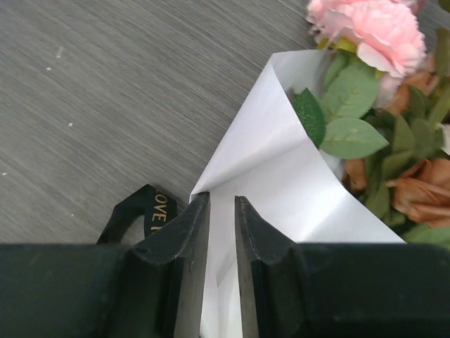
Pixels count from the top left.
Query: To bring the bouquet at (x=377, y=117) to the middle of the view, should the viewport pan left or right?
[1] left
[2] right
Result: [2]
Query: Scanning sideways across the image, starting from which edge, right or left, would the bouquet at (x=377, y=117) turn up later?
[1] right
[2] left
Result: [2]
